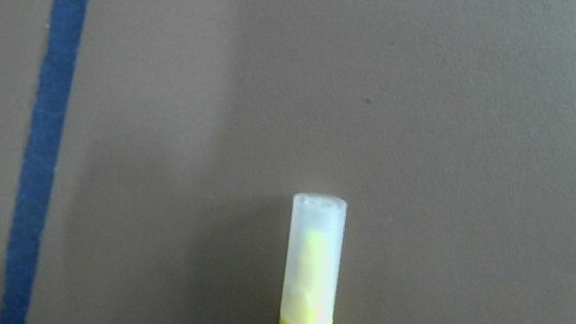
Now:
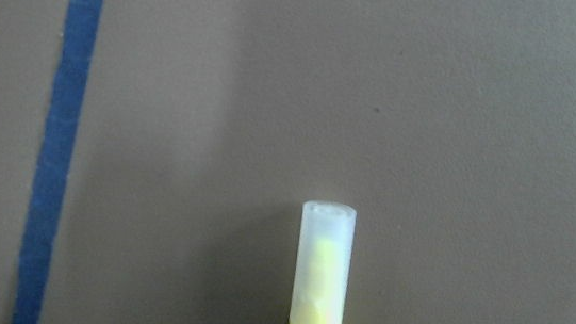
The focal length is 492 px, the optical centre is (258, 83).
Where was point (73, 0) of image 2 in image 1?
out of view
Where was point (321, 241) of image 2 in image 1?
[311, 233]
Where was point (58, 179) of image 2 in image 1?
[45, 173]
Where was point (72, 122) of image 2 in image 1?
[60, 114]
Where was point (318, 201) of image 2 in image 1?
[309, 194]
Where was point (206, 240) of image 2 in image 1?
[195, 233]
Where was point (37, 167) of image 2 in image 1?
[24, 161]
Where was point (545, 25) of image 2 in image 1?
[537, 14]
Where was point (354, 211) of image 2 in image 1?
[344, 203]
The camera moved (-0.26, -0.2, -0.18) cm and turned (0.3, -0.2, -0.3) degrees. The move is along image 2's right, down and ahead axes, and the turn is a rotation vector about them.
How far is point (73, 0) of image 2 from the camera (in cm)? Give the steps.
Same point in image 1: out of view, so can't triangulate
Depth ≈ 14.9 cm
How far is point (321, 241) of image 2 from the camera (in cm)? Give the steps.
Same point in image 1: (311, 233)
Lens distortion: small
With the camera's turn undone = (311, 233) rotated by (-0.3, 0.2, 0.3) degrees = (312, 236)
Shift in x = 312 − 321 = -9 px, too small to triangulate
Depth ≈ 14.3 cm
